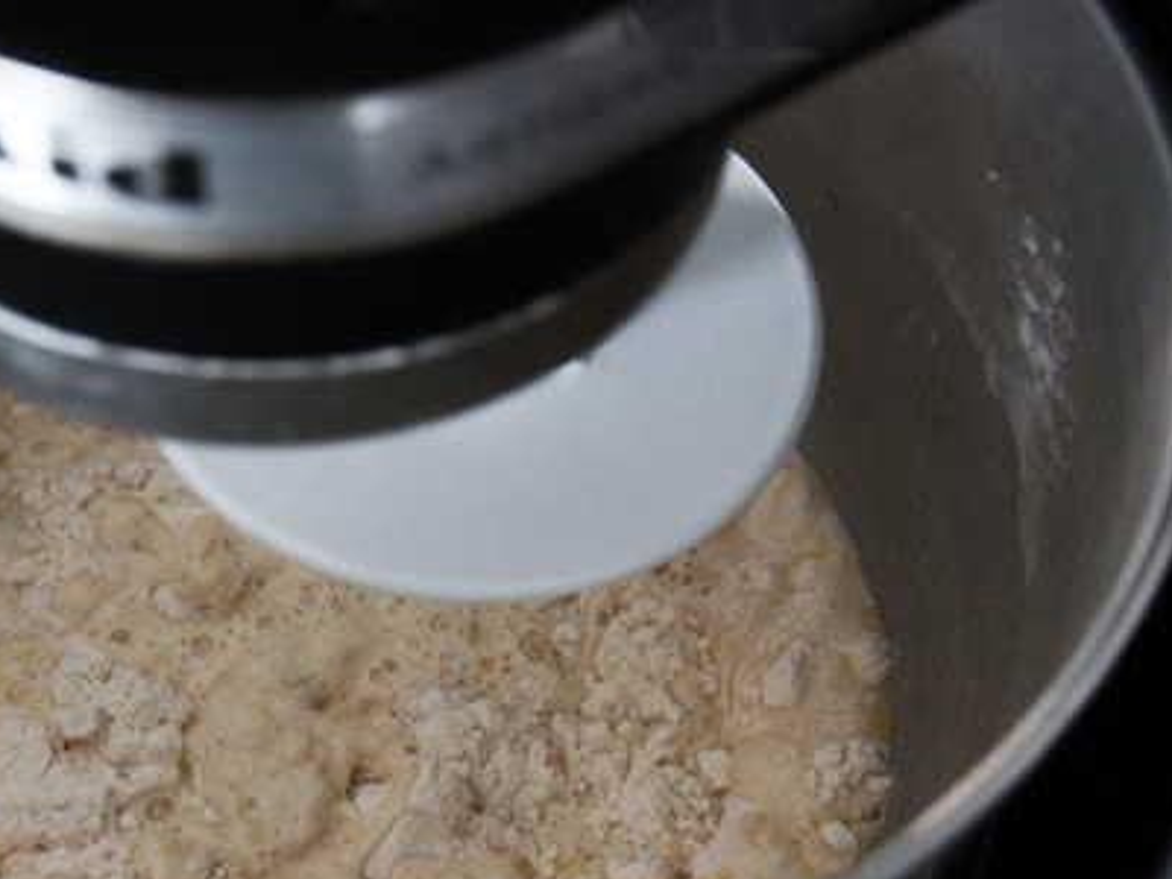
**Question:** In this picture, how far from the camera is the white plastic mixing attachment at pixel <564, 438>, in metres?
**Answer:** In camera coordinates, the white plastic mixing attachment at pixel <564, 438> has a depth of 0.403m.

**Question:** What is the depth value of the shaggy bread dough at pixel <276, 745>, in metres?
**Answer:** The shaggy bread dough at pixel <276, 745> sits 0.513m from the camera.

